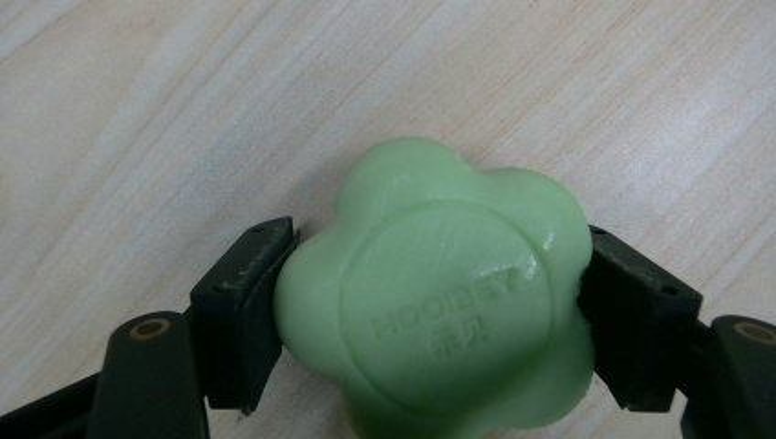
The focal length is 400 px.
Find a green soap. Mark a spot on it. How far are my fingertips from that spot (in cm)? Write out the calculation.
Where the fingertips would meet: pixel (422, 246), depth ≈ 11.4 cm
Green soap: pixel (427, 311), depth ≈ 6.4 cm
Forward = object depth - fingertip depth = 6.4 - 11.4 = -5.0 cm
Right of the fingertips ≈ -0.3 cm
Down from the fingertips ≈ 0.7 cm
Distance = √(forward² + right² + down²) = √((-5.0)² + (-0.3)² + 0.7²) = 5.1 cm
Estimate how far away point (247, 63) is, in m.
0.11
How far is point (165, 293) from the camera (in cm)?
10.7
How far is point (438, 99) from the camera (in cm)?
10.6
